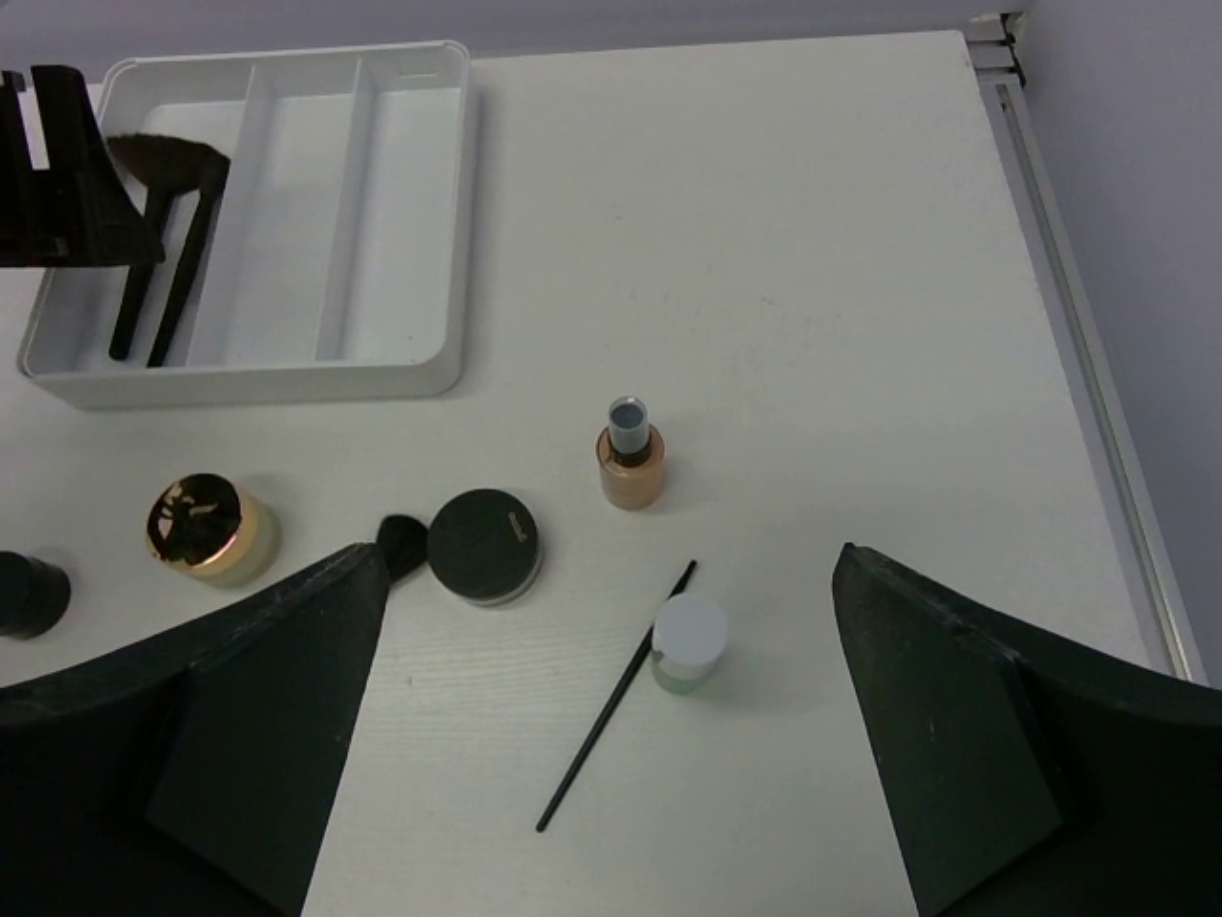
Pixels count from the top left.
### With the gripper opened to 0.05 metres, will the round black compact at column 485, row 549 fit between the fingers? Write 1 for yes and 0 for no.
0

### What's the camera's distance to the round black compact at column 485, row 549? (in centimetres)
41 centimetres

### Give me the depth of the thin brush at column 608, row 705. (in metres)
0.40 metres

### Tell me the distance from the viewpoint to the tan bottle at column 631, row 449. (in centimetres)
38 centimetres

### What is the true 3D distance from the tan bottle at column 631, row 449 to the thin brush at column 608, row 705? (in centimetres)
14 centimetres

